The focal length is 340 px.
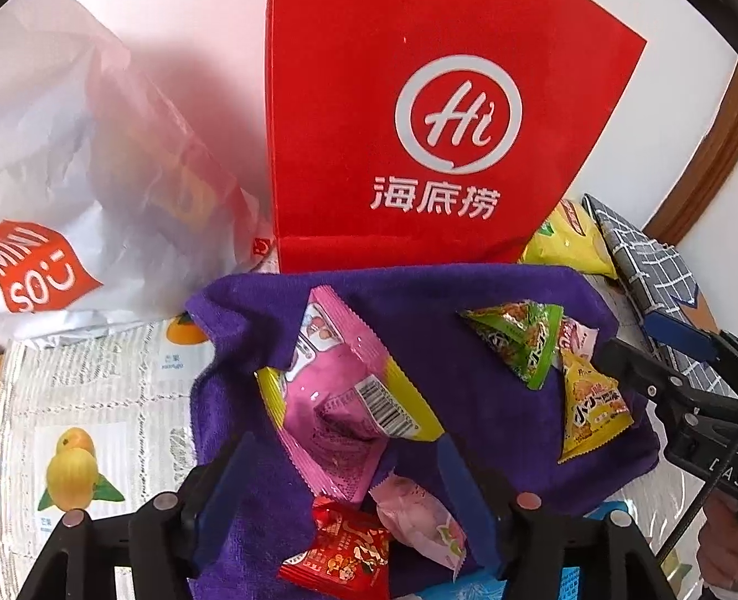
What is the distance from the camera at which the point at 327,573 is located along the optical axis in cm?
11.9

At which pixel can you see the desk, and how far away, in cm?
[76, 372], 19.2 cm

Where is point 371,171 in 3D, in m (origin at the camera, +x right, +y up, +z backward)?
(0.003, 0.082, -0.207)

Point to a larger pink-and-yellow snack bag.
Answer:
(347, 405)

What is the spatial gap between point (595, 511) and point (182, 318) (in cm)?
33.7

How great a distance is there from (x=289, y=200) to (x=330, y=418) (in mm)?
139

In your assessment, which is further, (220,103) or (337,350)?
(220,103)

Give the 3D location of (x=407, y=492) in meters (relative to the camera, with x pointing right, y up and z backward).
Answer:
(0.021, -0.097, -0.153)

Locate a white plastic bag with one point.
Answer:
(48, 183)

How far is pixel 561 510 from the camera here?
18.7 cm

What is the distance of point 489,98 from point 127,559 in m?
0.259

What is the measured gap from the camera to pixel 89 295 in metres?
0.163

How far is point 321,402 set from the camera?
0.153 metres

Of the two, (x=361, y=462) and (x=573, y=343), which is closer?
(x=361, y=462)

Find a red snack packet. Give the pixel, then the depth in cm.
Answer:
[339,557], 12.5 cm

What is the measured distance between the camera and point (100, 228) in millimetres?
133

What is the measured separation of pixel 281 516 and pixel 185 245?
17.4 centimetres

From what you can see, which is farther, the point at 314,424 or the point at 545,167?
the point at 545,167

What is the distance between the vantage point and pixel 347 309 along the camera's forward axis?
0.193 meters

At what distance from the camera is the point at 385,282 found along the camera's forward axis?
0.255 m

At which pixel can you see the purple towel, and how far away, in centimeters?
(464,316), 26.9 centimeters

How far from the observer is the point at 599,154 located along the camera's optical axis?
1.172 ft
